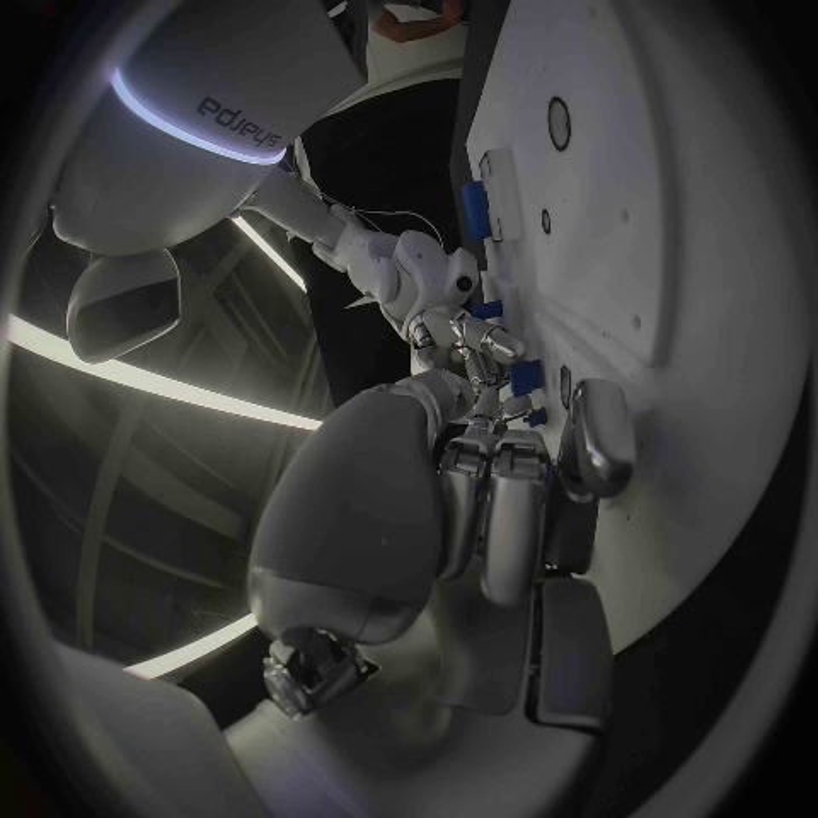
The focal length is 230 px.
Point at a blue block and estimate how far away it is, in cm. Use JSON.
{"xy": [476, 203], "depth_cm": 21.0}
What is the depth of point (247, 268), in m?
2.008
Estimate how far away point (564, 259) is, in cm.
10.0
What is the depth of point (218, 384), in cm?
184.4
